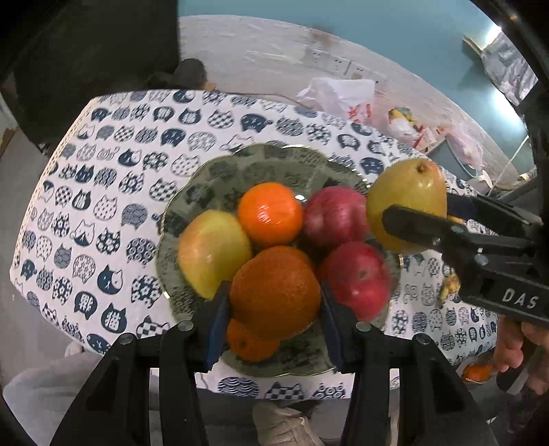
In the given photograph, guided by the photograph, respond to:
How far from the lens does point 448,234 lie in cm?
7.6

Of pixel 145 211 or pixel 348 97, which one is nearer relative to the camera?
pixel 145 211

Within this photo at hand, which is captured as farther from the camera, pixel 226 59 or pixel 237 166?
pixel 226 59

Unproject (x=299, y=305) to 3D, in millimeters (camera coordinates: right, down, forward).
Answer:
(12, 34, 93)

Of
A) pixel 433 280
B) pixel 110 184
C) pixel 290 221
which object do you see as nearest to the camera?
pixel 290 221

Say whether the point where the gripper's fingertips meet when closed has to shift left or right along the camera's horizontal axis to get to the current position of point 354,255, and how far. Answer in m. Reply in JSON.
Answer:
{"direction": "right", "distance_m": 0.066}

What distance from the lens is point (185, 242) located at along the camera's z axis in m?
0.17

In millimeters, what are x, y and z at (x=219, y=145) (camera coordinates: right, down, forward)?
(-79, -125, 282)

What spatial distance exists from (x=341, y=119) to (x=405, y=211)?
284mm

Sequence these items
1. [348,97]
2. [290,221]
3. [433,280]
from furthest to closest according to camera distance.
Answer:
[348,97] > [433,280] > [290,221]

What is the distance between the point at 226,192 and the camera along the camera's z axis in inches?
10.40

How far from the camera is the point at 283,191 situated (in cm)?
20.7

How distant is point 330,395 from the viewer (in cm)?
17.0

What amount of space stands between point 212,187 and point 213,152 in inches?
2.31

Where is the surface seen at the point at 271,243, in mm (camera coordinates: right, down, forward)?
(-1, 11, 201)

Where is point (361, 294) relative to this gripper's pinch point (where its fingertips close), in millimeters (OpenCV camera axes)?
(70, 14, 19)

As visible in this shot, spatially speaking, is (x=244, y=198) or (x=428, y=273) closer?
(x=244, y=198)

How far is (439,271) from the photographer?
0.28m

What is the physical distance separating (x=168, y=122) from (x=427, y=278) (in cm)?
47.9

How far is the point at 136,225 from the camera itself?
8.91 inches

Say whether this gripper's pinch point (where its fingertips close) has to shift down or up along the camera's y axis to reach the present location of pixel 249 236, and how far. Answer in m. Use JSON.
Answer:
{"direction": "up", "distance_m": 0.030}

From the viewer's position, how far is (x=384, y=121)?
0.62m

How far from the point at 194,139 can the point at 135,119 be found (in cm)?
13.2

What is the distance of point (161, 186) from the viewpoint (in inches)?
9.92

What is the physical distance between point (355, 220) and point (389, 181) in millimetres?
75

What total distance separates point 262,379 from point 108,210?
0.917 feet

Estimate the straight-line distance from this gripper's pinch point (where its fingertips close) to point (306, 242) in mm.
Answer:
100
